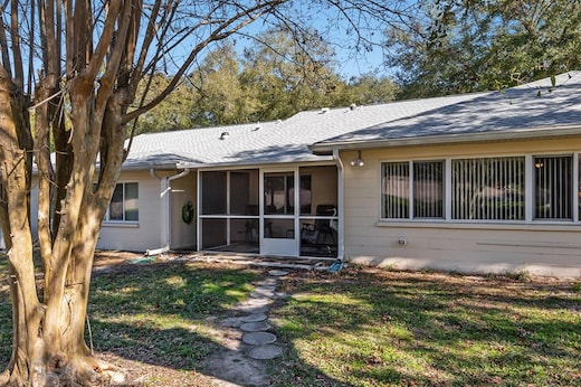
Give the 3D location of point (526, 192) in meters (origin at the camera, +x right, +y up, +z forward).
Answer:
(4.44, 0.01, 8.35)

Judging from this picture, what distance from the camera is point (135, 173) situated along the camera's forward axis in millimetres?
12683

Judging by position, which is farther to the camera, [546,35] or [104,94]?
[546,35]

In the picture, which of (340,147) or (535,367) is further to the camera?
(340,147)

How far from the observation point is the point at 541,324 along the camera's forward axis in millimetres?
5462

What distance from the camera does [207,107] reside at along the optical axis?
26.4 meters

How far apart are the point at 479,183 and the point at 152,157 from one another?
905 centimetres

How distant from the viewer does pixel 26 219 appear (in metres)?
3.50

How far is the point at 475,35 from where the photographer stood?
66.2ft

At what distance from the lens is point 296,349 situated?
4.68m

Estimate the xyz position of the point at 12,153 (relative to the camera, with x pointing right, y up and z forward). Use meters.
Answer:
(-2.24, 0.32, 3.41)

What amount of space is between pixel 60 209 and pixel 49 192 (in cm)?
29

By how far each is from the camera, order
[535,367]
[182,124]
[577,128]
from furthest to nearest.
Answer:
1. [182,124]
2. [577,128]
3. [535,367]

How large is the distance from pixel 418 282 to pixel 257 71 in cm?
2046

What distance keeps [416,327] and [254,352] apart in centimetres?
211

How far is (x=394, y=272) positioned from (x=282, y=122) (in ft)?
26.1

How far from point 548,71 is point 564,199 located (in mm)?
5713

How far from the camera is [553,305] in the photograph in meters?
6.30

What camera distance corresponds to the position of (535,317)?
5788 mm

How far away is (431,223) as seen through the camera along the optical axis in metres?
9.00

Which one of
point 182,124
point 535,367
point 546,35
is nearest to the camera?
point 535,367

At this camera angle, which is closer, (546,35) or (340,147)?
(340,147)

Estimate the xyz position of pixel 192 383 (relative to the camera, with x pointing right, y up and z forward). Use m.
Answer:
(-0.89, -1.72, 3.85)
